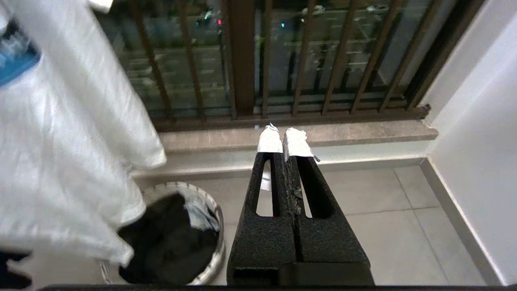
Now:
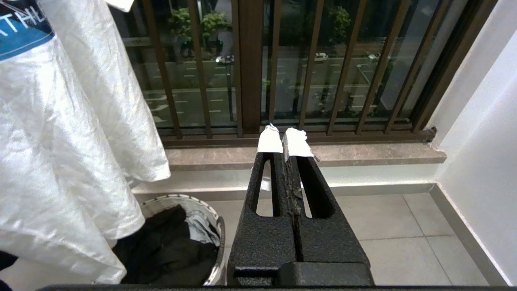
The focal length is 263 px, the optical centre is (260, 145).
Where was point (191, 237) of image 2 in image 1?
[191, 223]
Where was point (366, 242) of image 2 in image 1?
[357, 216]
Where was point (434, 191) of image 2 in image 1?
[424, 164]
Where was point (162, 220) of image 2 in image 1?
[162, 209]
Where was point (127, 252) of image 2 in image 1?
[131, 240]
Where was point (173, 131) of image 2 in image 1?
[165, 113]
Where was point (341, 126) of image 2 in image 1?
[336, 104]
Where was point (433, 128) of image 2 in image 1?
[427, 105]
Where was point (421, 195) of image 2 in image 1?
[411, 168]
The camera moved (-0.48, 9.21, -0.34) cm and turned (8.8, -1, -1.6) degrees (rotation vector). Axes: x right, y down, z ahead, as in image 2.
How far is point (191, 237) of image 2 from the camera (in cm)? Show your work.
Same point in image 1: (191, 223)
Lens distortion: small
Without the rotation = (191, 223) rotated by (-8.8, 1, 1.6) degrees = (189, 267)
Shift in y = 267 - 237 = 30 px
Pixels from centre = 267 - 145 = 122 px
Depth = (focal length * move down - pixels from centre * move ahead) / shift = (263 * 9.21 - 122 * (-0.34)) / 30 = (2422.23 - (-41.48)) / 30 = 2463.71 / 30 = 82.1 cm
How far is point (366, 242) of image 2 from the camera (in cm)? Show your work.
Same point in image 1: (357, 216)
Lens distortion: small
Without the rotation = (357, 216) rotated by (-8.8, 1, 1.6) degrees = (365, 265)
Shift in y = 265 - 242 = 23 px
Pixels from centre = 265 - 145 = 120 px
Depth = (focal length * move down - pixels from centre * move ahead) / shift = (263 * 9.21 - 120 * (-0.34)) / 23 = (2422.23 - (-40.8)) / 23 = 2463.03 / 23 = 107.1 cm
